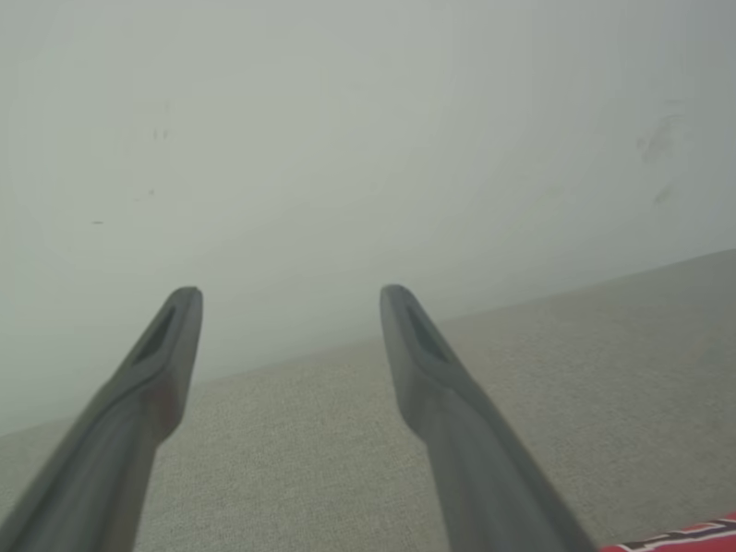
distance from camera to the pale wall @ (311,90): 0.57 meters
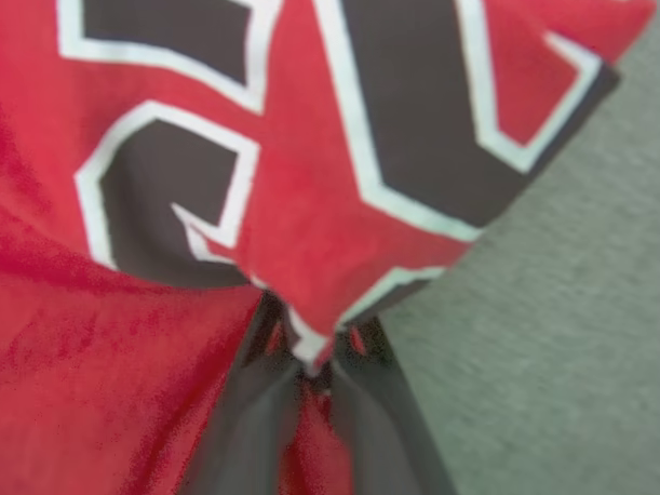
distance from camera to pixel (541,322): 0.11 meters
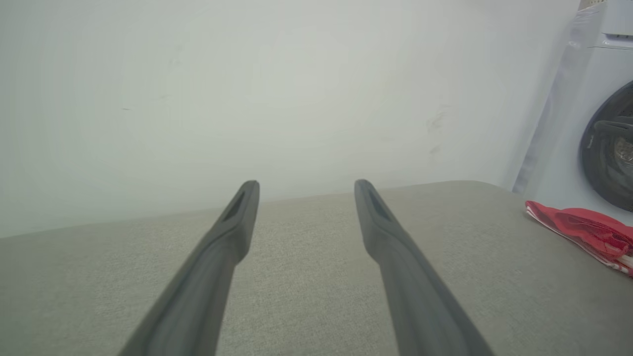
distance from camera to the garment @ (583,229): 0.38 meters
